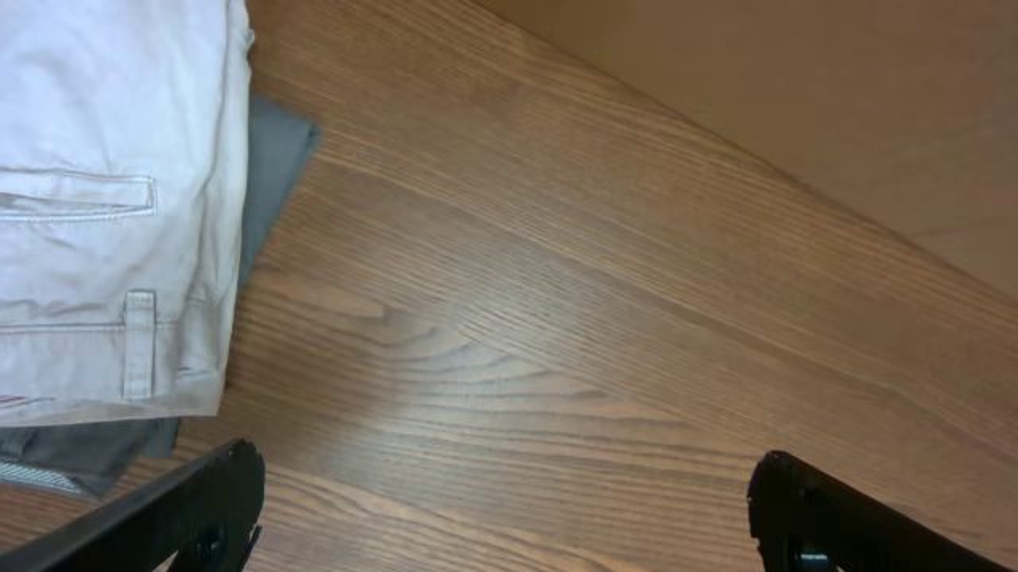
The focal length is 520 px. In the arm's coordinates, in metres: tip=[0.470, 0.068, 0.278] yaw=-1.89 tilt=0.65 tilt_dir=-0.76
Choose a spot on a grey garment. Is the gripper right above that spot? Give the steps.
Grey garment: at (72, 459)
Going straight down, the gripper lands at: (381, 382)
Error right in the picture ≈ -0.165 m
Error up in the picture ≈ -0.040 m
Picture right, in the arm's axes = (cos(yaw), sin(yaw)) = (cos(-1.89), sin(-1.89)) = (-0.314, -0.949)
Picture up, in the arm's axes = (-sin(yaw), cos(yaw)) = (0.949, -0.314)
Move = error right × picture right + error up × picture up = -0.165 × (-0.314, -0.949) + (-0.040) × (0.949, -0.314) = (0.014, 0.169) m
Goal = tip + move = (0.470, 0.068) + (0.014, 0.169) = (0.484, 0.237) m
Length of the move = √(0.014² + 0.169²) = 0.170 m
Lined up (within 0.02 m)? 0.170 ≥ 0.02, so no
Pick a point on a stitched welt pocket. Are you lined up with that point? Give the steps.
Stitched welt pocket: at (43, 196)
Going straight down, the gripper lands at: (381, 382)
Error right in the picture ≈ -0.176 m
Error up in the picture ≈ 0.097 m
Picture right, in the arm's axes = (cos(yaw), sin(yaw)) = (cos(-1.89), sin(-1.89)) = (-0.314, -0.949)
Picture up, in the arm's axes = (-sin(yaw), cos(yaw)) = (0.949, -0.314)
Move = error right × picture right + error up × picture up = -0.176 × (-0.314, -0.949) + 0.097 × (0.949, -0.314) = (0.147, 0.137) m
Goal = tip + move = (0.470, 0.068) + (0.147, 0.137) = (0.617, 0.205) m
Length of the move = √(0.147² + 0.137²) = 0.201 m
Lined up (within 0.02 m)? 0.201 ≥ 0.02, so no
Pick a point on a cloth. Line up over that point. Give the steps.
Cloth: at (124, 72)
Going straight down, the gripper lands at: (381, 382)
Error right in the picture ≈ -0.147 m
Error up in the picture ≈ 0.166 m
Picture right, in the arm's axes = (cos(yaw), sin(yaw)) = (cos(-1.89), sin(-1.89)) = (-0.314, -0.949)
Picture up, in the arm's axes = (-sin(yaw), cos(yaw)) = (0.949, -0.314)
Move = error right × picture right + error up × picture up = -0.147 × (-0.314, -0.949) + 0.166 × (0.949, -0.314) = (0.204, 0.087) m
Goal = tip + move = (0.470, 0.068) + (0.204, 0.087) = (0.674, 0.155) m
Length of the move = √(0.204² + 0.087²) = 0.222 m
Lined up before the move (within 0.02 m)? 0.222 ≥ 0.02, so no
